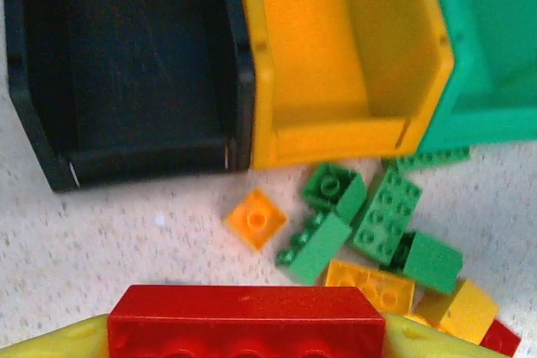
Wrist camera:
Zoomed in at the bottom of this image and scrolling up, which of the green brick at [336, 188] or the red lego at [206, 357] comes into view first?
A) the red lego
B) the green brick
A
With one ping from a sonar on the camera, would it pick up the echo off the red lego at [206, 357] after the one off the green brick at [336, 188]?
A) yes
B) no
B
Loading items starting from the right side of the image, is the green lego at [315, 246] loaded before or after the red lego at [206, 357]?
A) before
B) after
A
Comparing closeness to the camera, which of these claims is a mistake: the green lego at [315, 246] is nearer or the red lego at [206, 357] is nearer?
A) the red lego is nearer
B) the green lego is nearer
B
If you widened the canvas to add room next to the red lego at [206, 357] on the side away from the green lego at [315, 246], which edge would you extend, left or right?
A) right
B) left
B
